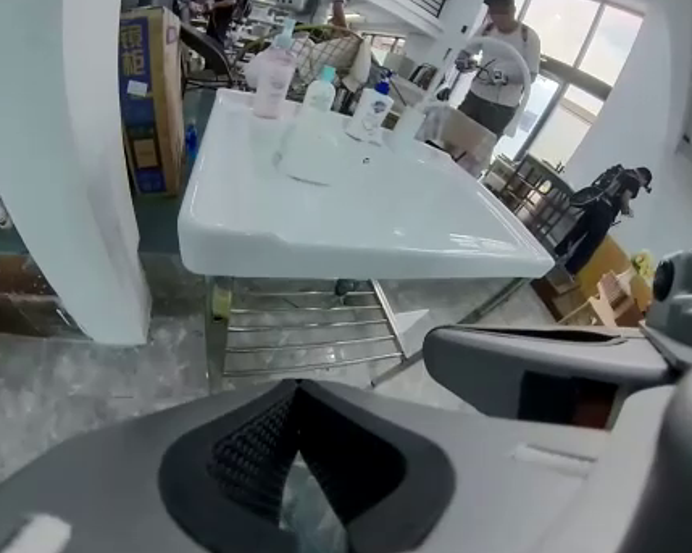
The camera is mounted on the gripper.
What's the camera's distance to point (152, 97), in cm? Looks like 50.8 cm.
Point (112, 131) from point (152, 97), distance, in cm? 32.0 cm
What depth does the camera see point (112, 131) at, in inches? Close to 13.2 in.
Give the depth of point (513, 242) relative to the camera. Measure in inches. Close to 19.2 in.
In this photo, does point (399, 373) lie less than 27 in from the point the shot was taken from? No
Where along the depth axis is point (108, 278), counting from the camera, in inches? The camera is 17.4 in from point (108, 278).
